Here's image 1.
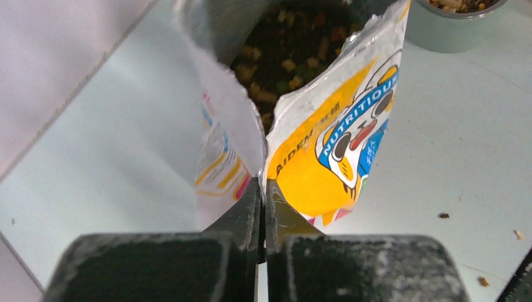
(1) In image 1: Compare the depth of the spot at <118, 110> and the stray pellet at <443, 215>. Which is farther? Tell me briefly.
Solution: I'd go with the spot at <118, 110>.
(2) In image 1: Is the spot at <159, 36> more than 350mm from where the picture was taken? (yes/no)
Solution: yes
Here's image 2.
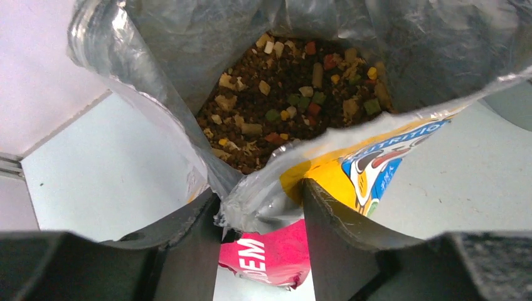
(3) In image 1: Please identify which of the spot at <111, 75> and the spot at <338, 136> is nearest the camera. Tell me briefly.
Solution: The spot at <338, 136>, it seems.
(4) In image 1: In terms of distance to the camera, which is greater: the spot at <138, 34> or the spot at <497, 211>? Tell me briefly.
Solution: The spot at <138, 34>, I'd say.
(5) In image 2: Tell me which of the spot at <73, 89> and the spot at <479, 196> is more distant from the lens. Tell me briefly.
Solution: Probably the spot at <73, 89>.
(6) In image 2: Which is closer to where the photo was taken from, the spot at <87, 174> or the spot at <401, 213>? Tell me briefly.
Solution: Should be the spot at <401, 213>.
